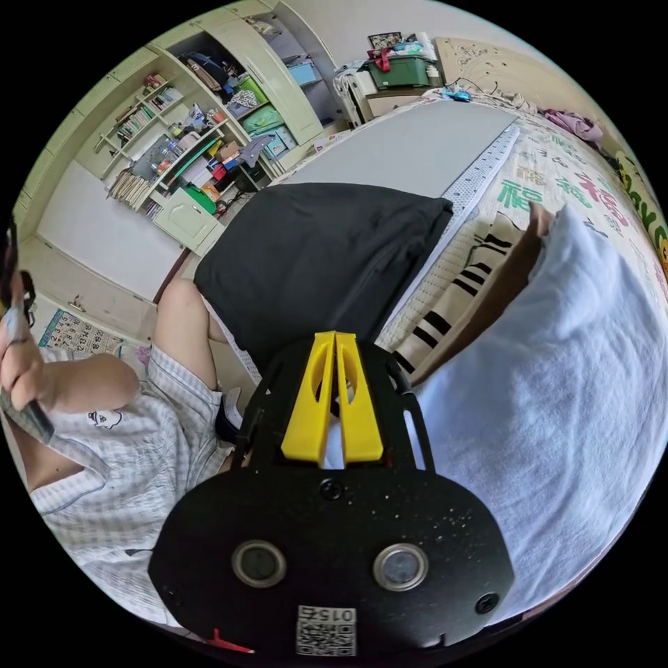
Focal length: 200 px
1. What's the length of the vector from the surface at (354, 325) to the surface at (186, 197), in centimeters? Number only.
327.4
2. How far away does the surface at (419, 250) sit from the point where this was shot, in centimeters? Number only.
34.5
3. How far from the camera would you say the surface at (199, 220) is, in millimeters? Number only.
2223
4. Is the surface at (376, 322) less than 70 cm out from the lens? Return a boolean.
true
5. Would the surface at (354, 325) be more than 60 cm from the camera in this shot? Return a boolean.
false
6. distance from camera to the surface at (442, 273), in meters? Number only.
0.348
